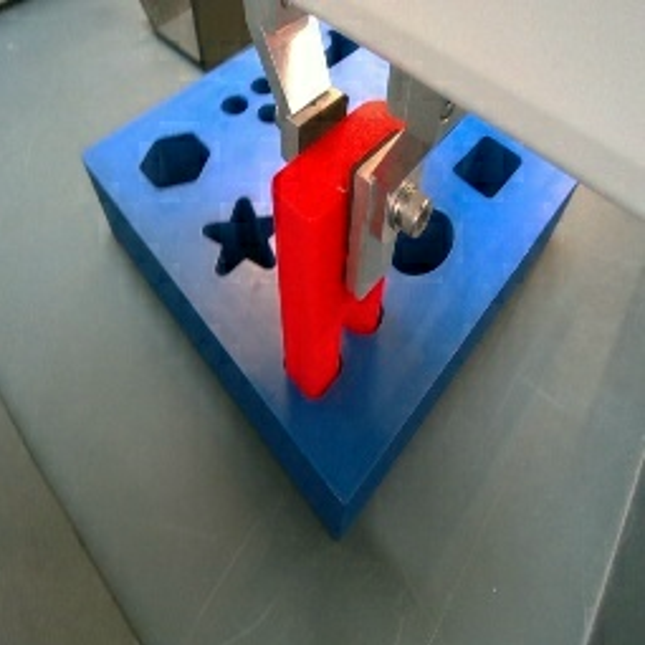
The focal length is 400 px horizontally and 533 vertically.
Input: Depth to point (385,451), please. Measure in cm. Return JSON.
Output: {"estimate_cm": 16.7}
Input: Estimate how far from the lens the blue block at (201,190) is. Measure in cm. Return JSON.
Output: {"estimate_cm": 23.4}
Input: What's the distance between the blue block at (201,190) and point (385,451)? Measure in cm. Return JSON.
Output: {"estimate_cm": 15.5}
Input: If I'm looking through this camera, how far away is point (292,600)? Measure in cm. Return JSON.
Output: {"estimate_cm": 18.2}
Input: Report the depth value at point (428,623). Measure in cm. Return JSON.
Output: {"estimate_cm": 18.0}
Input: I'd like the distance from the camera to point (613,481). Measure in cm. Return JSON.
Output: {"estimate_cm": 21.3}
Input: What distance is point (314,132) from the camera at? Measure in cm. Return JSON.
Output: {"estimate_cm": 13.1}
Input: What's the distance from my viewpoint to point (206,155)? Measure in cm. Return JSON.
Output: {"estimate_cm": 26.0}
